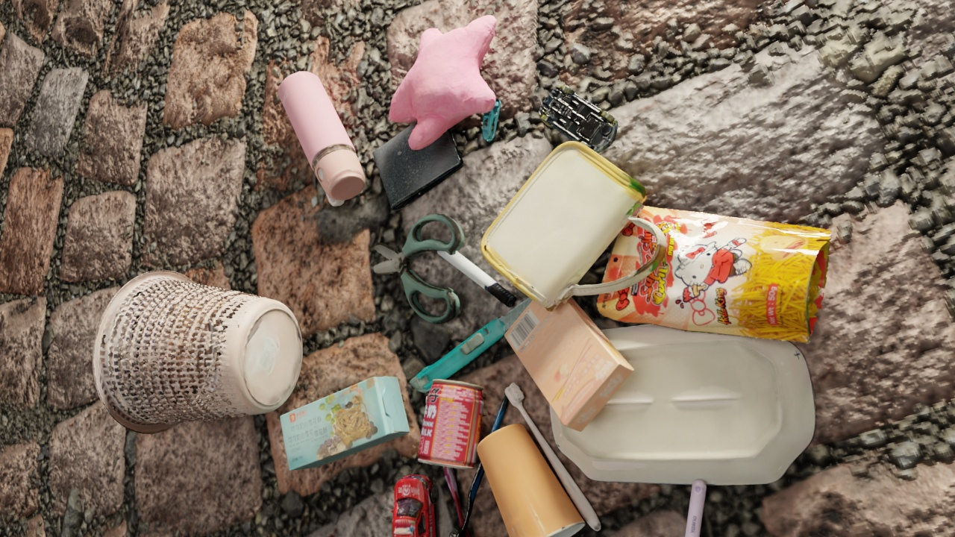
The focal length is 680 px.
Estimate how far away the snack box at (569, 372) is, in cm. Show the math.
Edge pixels: (523, 311), (605, 405)
Physical size across the view ≈ 13.0 cm
Size in the image = √((605 − 523)² + (405 − 311)²) = 125 px
Depth = focal length × physical size / size in the image = 680 × 13.0 / 125 = 70.7 cm
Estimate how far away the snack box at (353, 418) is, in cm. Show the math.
Edge pixels: (283, 444), (402, 401)
Physical size across the view ≈ 16.3 cm
Size in the image = √((402 − 283)² + (444 − 401)²) = 127 px
Depth = focal length × physical size / size in the image = 680 × 16.3 / 127 = 87.3 cm
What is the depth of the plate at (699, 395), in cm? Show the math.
Edge pixels: (550, 414), (815, 424)
Physical size across the view ≈ 26.3 cm
Size in the image = √((815 − 550)² + (424 − 414)²) = 265 px
Depth = focal length × physical size / size in the image = 680 × 26.3 / 265 = 67.5 cm
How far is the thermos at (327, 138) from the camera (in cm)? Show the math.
Edge pixels: (291, 74), (352, 198)
Physical size across the view ≈ 19.7 cm
Size in the image = √((352 − 291)² + (198 − 74)²) = 138 px
Depth = focal length × physical size / size in the image = 680 × 19.7 / 138 = 97.1 cm
